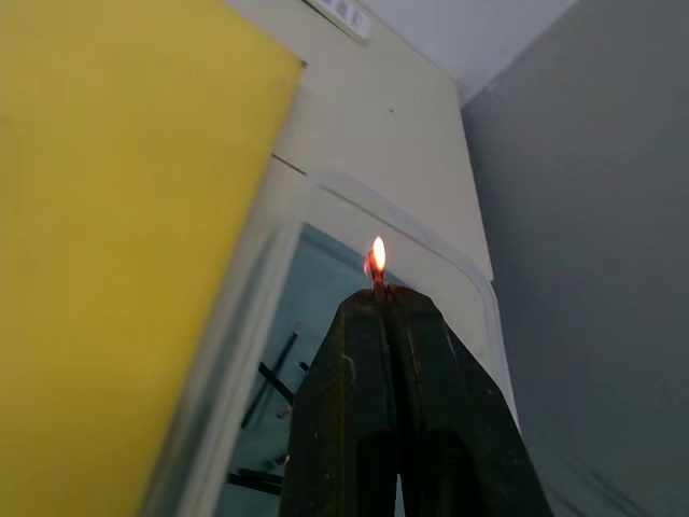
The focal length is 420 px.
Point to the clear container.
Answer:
(323, 279)

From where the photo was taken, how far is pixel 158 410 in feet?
0.54

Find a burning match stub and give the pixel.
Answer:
[376, 260]

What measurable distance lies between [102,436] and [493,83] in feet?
2.16

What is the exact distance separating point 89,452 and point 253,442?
0.210ft

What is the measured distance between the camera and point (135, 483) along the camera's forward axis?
0.15m

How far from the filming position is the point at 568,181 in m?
0.45

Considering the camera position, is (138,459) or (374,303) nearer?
(374,303)

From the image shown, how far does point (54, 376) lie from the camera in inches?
5.80

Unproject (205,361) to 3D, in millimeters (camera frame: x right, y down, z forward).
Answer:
(-61, 46, 187)

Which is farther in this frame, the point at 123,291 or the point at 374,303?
the point at 123,291

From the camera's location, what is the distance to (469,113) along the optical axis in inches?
25.66

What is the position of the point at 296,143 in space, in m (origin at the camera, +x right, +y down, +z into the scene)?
(-0.035, -0.086, 0.320)

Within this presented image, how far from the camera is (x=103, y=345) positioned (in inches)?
6.38

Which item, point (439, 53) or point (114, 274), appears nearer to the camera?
point (114, 274)

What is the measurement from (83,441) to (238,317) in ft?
0.27

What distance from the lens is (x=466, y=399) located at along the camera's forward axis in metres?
0.06

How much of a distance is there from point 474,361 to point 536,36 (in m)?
0.65

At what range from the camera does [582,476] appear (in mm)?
343
